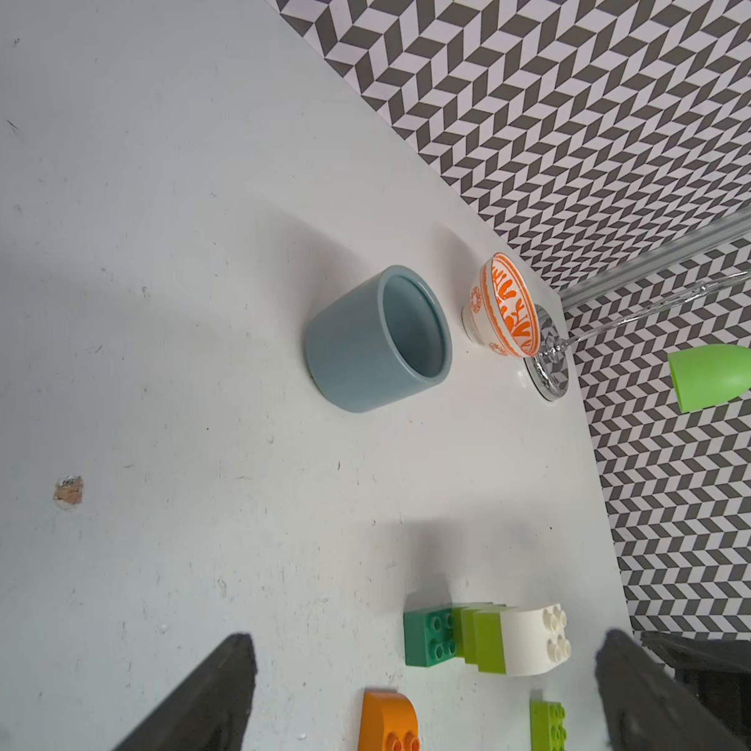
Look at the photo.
Input: The patterned orange-and-white bowl at 496,314 is the destination. Which way should the grey-blue cup at 379,342 be pushed: left or right?
A: right
B: left
Output: A
Input: If the patterned orange-and-white bowl at 496,314 stays put, does the grey-blue cup at 379,342 need a nudge closer to the camera or farther from the camera to meet it?
A: closer
B: farther
Output: B
